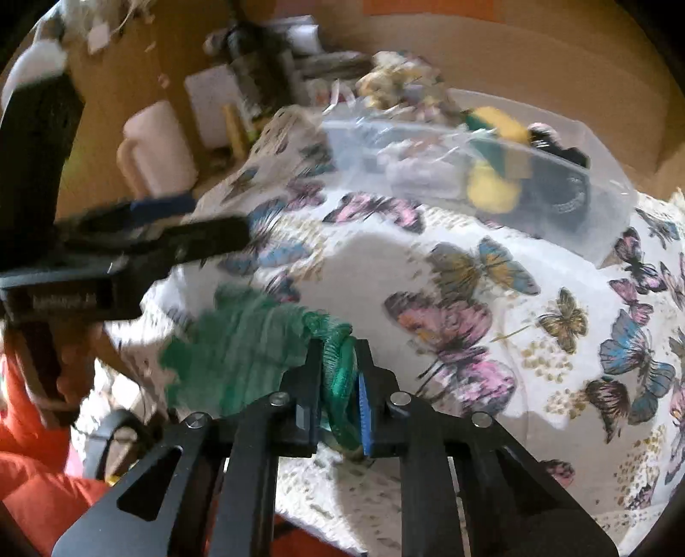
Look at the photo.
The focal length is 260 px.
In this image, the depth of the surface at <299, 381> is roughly 8.9 centimeters.
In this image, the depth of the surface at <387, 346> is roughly 13.3 centimeters.
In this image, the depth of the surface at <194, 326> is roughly 15.2 centimeters.
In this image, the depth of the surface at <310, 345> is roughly 10.8 centimeters.
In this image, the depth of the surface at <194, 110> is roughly 33.0 centimeters.
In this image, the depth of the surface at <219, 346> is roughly 13.6 centimeters.
